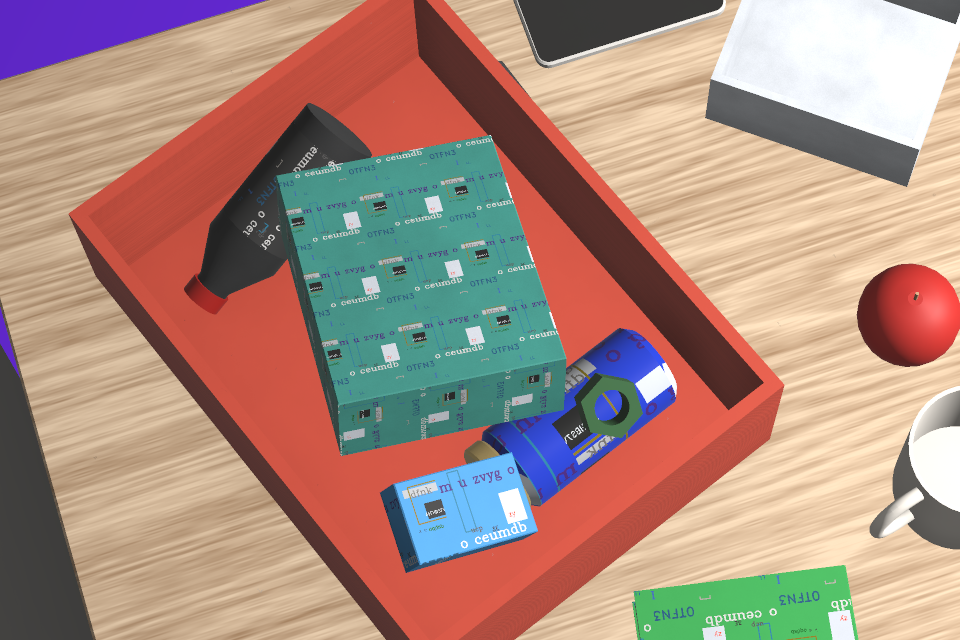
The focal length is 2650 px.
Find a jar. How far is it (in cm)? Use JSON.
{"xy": [563, 433], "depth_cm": 180.6}
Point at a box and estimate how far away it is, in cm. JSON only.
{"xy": [458, 512], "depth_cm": 175.0}
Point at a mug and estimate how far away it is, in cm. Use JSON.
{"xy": [928, 476], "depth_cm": 185.4}
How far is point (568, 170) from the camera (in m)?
1.831
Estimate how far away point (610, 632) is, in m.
1.825
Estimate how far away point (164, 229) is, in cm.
191.4
